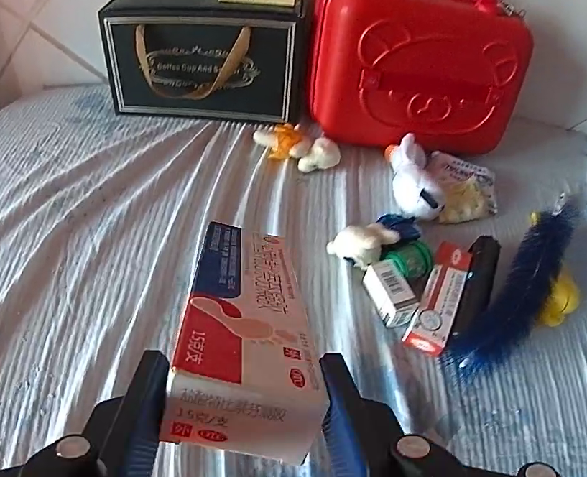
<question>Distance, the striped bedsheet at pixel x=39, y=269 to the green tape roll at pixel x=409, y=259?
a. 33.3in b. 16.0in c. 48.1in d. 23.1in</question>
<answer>b</answer>
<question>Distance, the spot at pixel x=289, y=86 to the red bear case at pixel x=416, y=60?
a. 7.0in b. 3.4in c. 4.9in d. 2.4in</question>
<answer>a</answer>
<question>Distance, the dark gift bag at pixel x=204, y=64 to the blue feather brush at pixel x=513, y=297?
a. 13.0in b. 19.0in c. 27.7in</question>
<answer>b</answer>
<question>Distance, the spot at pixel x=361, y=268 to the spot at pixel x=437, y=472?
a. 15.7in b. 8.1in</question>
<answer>a</answer>
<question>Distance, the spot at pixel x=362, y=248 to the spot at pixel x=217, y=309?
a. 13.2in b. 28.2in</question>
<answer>a</answer>
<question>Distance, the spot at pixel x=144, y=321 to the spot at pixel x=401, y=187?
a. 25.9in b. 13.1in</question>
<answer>b</answer>
